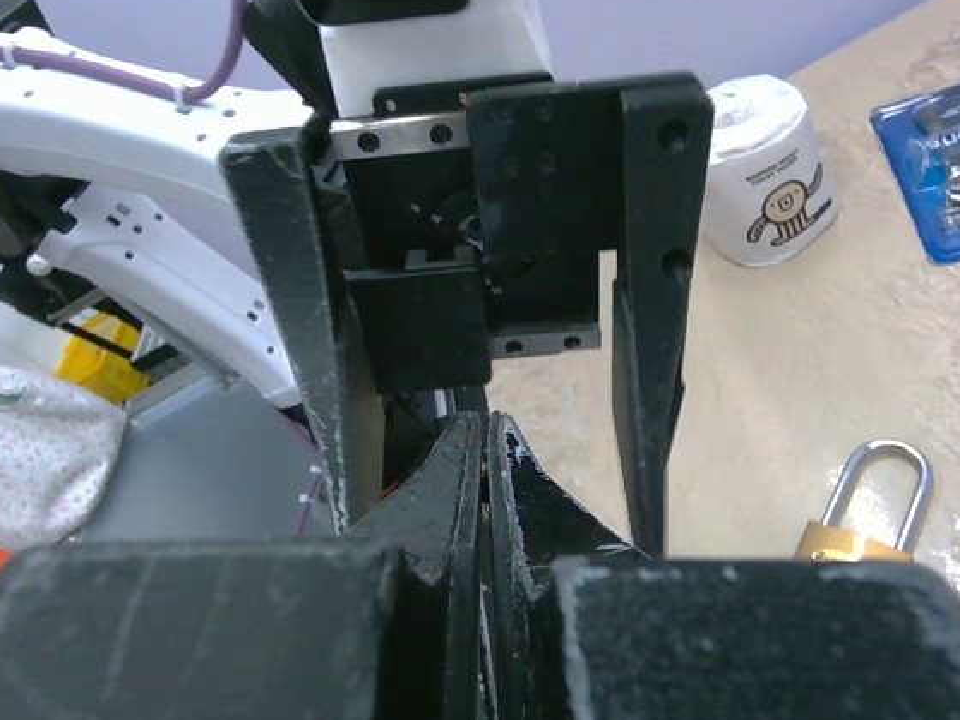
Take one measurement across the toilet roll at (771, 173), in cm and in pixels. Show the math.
Physical size ≈ 14.6 cm
Endpoints: (767, 265), (776, 77)
Size in pixels = √((776 - 767)² + (265 - 77)²) = 188 px
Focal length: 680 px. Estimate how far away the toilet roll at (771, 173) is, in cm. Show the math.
Distance = focal length · physical size / size in pixels = 680 · 14.6 / 188 = 52.8 cm
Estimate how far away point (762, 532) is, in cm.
42.9
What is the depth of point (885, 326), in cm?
47.3
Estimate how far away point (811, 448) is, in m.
0.445
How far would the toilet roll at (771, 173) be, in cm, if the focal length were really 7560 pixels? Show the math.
Distance = focal length · physical size / size in pixels = 7560 · 14.6 / 188 = 587.1 cm
